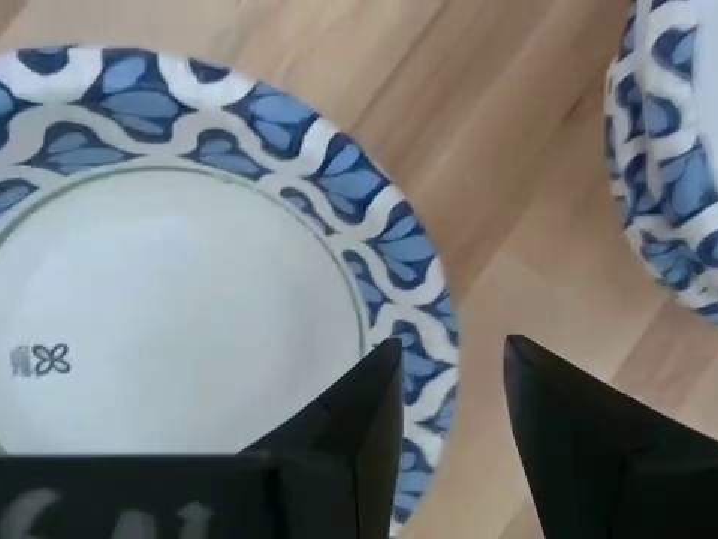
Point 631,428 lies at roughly 6.0 cm from the camera.
